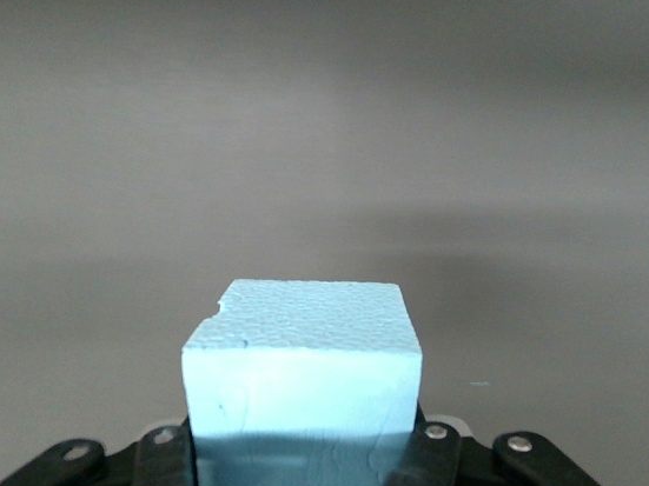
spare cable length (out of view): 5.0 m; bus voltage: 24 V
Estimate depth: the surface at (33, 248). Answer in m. 0.412
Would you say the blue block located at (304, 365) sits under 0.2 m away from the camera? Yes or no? Yes.
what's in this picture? A pale blue, foam-like block sits between black gripper parts with silver screws, in front of a plain grey surface.
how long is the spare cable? 5.0 m
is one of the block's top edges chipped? Yes, there's a notch in its left top edge.
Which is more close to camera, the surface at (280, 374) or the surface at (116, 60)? surface at (280, 374)
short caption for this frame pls Pale blue foam-like block in a gripper
